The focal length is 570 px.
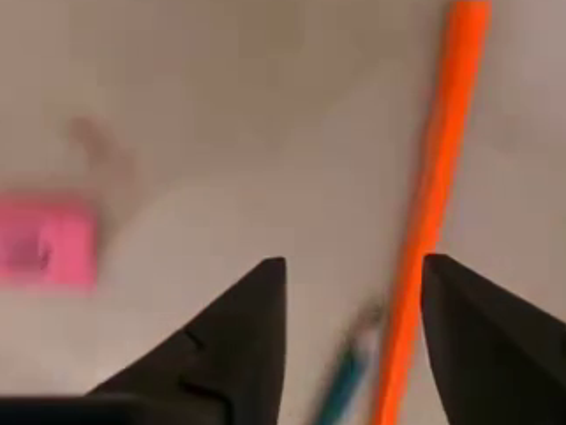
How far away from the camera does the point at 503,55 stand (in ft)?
0.423

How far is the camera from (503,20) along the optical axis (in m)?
0.124

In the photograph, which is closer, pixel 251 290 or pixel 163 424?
pixel 163 424

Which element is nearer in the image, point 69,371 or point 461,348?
point 461,348

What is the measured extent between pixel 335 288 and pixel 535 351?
100 mm

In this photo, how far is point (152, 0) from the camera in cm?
12.0

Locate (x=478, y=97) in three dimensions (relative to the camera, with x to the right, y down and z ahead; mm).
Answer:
(47, -28, 134)

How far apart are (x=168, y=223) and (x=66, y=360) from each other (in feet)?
0.204

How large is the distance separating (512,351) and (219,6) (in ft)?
0.296

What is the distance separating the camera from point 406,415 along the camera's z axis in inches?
7.79

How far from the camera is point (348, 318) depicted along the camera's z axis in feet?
0.566

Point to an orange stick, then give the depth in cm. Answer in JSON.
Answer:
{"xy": [429, 221], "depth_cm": 15.4}

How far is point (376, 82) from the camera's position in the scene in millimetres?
132

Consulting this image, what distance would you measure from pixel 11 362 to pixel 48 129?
0.083 meters

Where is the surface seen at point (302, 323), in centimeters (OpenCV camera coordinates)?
(0.6, 3.3, 17.3)

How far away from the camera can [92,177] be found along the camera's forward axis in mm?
143

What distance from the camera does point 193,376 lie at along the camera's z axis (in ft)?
0.206

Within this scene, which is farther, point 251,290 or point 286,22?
point 286,22
